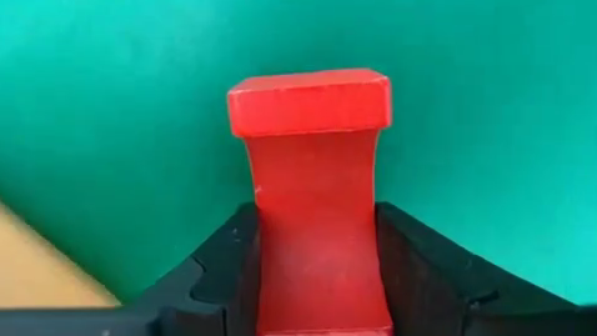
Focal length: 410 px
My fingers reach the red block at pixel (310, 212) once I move 2 millimetres to the left, 9 millimetres up and 11 millimetres back.
